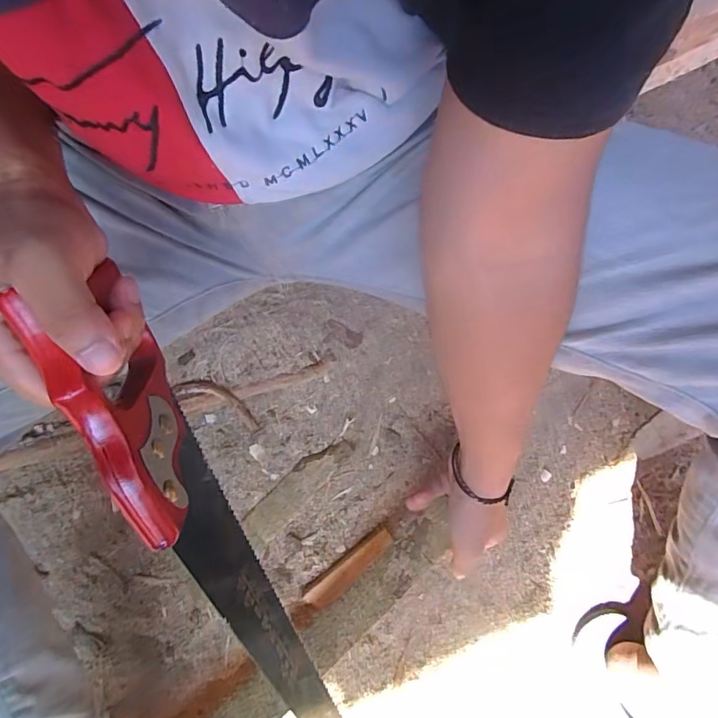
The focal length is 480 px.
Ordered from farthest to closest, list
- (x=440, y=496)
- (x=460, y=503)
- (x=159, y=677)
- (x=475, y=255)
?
(x=159, y=677), (x=440, y=496), (x=460, y=503), (x=475, y=255)

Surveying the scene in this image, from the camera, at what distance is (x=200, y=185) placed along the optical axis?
278mm

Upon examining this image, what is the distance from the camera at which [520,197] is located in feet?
0.652

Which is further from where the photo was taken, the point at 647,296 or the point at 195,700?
the point at 195,700

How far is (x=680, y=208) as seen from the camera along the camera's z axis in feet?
0.792

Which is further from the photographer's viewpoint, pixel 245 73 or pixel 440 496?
pixel 440 496

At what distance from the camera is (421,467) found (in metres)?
0.549

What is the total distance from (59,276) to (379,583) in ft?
1.294

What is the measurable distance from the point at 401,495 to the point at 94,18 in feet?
1.580

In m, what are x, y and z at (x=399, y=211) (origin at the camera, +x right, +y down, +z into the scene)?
(0.027, -0.099, 0.320)

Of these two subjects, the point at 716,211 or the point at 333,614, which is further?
the point at 333,614

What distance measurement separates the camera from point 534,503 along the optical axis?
21.32 inches

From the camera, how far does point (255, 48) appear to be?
23.2cm

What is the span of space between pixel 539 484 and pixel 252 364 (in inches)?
14.24

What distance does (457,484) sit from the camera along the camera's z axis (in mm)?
410

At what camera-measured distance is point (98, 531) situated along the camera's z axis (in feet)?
1.783

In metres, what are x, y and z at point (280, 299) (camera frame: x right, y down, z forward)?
(-0.097, -0.075, 0.595)

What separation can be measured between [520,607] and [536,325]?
0.415 metres

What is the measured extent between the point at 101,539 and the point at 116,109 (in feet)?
1.588

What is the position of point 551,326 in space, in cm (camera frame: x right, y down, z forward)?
(10.1, -1.7, 25.1)

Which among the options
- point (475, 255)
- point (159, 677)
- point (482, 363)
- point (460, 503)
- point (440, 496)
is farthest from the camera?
point (159, 677)

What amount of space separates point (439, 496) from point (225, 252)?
0.299 meters

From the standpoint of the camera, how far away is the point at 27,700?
0.357 metres
